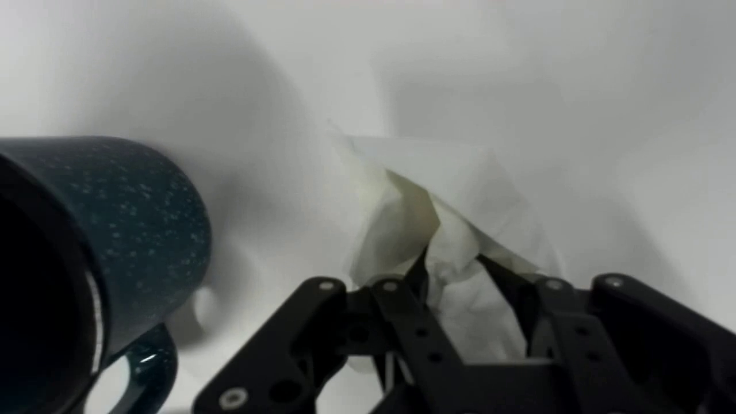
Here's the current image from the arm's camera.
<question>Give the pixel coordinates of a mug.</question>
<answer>(x=146, y=229)</answer>
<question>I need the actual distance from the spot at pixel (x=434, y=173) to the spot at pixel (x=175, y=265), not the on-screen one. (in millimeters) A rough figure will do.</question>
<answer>Looks like 113 millimeters.</answer>
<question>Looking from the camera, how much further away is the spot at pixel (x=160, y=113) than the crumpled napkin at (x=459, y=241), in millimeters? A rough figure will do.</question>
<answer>by 49 millimeters</answer>
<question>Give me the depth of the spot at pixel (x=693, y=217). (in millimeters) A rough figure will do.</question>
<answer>Estimated at 201 millimeters.</answer>
